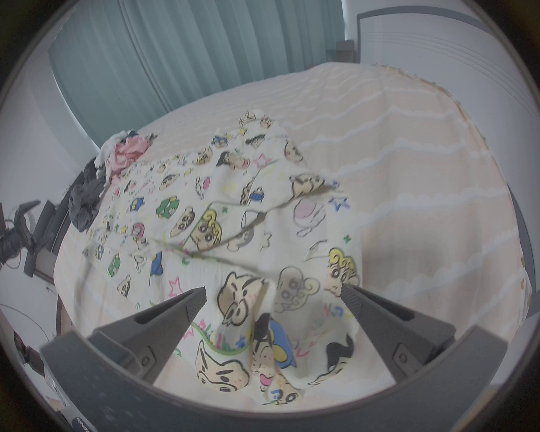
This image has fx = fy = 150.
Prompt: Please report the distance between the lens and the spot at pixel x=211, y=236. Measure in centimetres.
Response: 16.1 centimetres.

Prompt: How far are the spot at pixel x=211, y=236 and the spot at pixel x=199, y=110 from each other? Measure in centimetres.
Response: 78.2 centimetres.

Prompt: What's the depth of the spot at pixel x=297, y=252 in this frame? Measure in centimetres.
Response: 13.6 centimetres.

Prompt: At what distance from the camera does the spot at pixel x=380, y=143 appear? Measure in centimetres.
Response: 15.4 centimetres.

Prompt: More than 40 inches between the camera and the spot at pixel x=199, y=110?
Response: No.

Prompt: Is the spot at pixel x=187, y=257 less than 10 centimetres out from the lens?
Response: No.

